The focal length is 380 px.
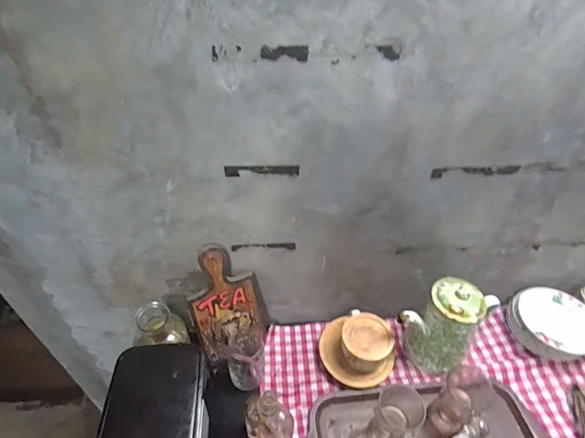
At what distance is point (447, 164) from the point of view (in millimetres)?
635

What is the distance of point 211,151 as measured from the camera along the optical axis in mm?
581

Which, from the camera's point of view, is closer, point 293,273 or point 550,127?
point 550,127

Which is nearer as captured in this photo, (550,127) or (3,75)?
(3,75)

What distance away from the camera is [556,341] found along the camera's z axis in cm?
78.3

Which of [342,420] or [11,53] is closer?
[11,53]

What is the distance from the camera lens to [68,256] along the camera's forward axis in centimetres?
72.4

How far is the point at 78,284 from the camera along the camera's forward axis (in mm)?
792

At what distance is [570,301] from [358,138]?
25.38 inches

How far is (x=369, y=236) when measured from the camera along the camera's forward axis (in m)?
0.75

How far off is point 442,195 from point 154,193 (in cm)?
50.5

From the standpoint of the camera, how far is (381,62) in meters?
0.50

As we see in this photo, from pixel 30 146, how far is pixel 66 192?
3.71 inches

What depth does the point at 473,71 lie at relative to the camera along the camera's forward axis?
52.8 centimetres

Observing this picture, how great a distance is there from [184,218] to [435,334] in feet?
1.77

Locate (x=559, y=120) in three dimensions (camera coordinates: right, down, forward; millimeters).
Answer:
(407, -152, 595)

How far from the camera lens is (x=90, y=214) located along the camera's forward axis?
0.66 metres

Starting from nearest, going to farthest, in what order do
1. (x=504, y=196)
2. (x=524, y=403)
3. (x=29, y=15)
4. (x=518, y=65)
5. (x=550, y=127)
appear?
(x=29, y=15) < (x=518, y=65) < (x=550, y=127) < (x=504, y=196) < (x=524, y=403)

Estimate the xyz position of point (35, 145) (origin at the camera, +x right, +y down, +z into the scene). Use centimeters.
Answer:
(-39.6, -11.3, 55.5)

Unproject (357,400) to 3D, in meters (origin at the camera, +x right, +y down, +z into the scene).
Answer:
(0.129, 0.366, 0.771)

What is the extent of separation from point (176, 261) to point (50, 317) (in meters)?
0.38

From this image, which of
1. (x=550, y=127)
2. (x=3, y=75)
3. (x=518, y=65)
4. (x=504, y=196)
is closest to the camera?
(x=3, y=75)

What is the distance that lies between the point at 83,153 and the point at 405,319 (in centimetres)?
63.1
